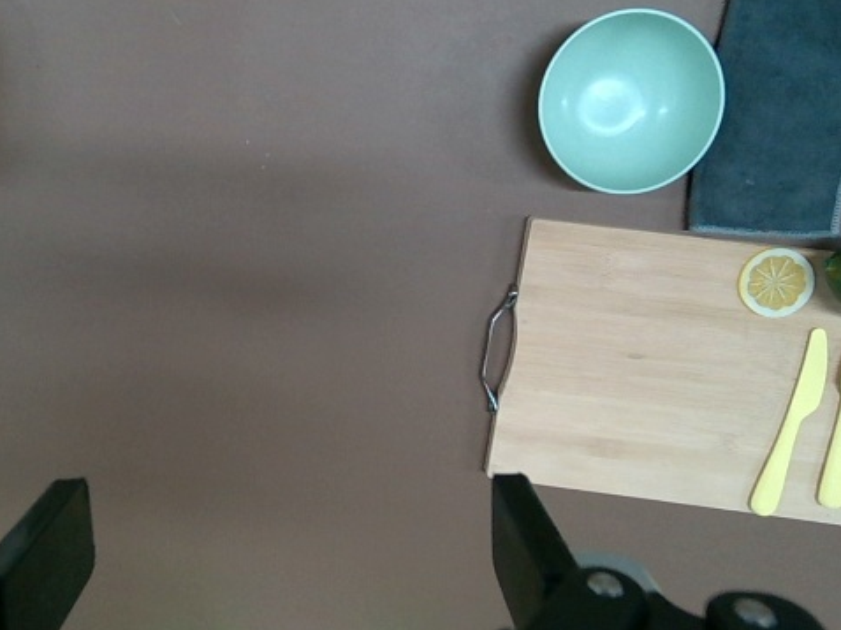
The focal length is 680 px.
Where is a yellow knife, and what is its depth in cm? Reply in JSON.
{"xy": [813, 375], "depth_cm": 56.5}
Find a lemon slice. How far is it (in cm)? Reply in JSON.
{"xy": [778, 278], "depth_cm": 55.0}
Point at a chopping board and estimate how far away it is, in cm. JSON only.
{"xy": [644, 389], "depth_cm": 57.9}
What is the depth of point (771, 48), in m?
0.526
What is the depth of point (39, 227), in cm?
59.7
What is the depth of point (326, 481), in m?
0.627
